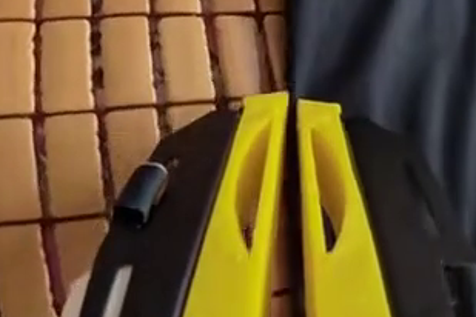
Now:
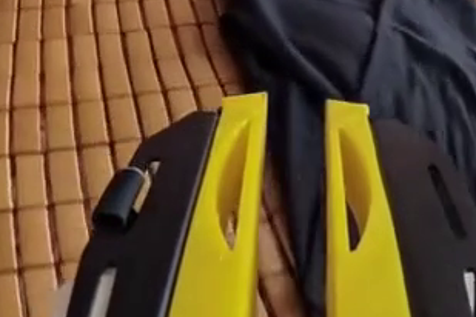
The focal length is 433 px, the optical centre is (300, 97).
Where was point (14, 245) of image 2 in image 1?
out of view
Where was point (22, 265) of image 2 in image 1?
out of view
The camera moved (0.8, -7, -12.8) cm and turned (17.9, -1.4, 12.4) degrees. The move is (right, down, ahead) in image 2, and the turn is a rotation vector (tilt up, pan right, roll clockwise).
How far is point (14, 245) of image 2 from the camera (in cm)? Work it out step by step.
Same point in image 1: out of view, so can't triangulate
Depth by eye ≈ 29.0 cm
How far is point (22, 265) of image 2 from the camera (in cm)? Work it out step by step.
Same point in image 1: out of view, so can't triangulate
Depth by eye ≈ 28.3 cm
